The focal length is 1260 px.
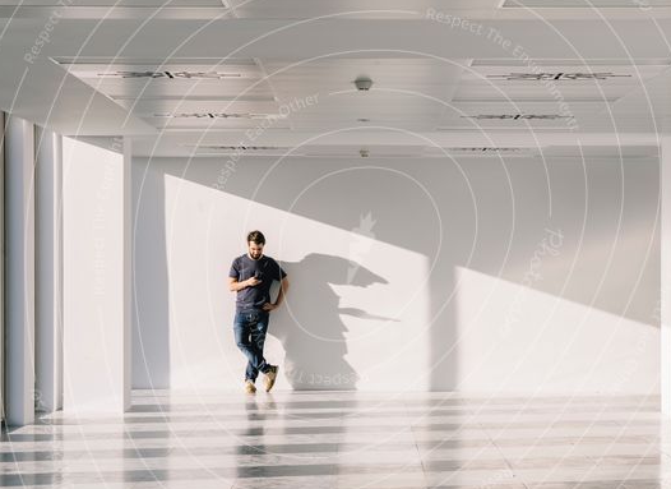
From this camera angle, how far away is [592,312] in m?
19.1

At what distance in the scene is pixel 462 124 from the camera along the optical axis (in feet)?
48.0

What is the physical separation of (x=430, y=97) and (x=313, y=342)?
7.50 metres

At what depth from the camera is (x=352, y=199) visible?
19029 mm

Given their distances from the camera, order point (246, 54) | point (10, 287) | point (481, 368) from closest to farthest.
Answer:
point (246, 54), point (10, 287), point (481, 368)

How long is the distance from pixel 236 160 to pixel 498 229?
13.3 ft

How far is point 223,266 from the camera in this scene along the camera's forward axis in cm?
1908

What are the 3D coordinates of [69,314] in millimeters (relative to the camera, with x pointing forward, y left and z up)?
(15616, 3274, -865)

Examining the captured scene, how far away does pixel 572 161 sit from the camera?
19031 millimetres

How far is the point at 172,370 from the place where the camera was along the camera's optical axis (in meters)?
19.0

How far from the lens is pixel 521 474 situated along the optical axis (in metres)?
10.5

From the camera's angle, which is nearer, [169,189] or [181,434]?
[181,434]

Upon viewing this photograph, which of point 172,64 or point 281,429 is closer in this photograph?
point 172,64

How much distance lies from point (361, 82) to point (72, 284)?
233 inches

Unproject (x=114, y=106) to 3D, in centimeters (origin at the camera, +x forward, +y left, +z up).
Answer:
(1292, 224, 139)

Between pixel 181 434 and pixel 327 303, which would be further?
pixel 327 303

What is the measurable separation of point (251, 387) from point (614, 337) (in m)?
5.57

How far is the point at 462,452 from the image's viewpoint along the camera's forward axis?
39.0 feet

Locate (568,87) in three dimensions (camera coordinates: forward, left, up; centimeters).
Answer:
(1137, -209, 141)

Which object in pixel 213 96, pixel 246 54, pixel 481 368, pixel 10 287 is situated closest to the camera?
pixel 246 54

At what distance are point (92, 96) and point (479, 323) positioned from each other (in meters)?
8.63

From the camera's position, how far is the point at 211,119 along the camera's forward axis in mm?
14001

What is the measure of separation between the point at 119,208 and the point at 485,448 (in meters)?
5.88
